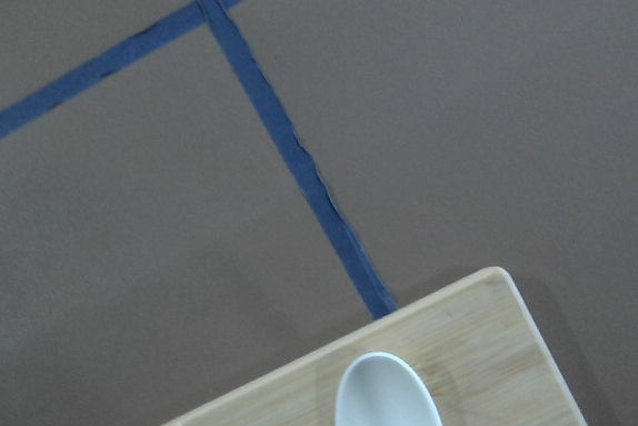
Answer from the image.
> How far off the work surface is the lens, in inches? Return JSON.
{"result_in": 7.5}
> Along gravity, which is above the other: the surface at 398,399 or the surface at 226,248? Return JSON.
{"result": "surface at 398,399"}
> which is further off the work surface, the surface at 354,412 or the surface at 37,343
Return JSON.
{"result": "surface at 354,412"}
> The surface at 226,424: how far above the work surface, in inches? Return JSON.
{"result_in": 0.6}
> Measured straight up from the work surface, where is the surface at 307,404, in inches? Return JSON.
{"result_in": 0.6}
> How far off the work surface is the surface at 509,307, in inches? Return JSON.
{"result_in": 0.6}
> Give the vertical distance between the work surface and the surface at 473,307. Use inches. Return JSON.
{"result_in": 0.6}
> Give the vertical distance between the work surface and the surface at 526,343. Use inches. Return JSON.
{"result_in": 0.6}
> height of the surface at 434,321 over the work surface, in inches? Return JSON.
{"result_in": 0.6}
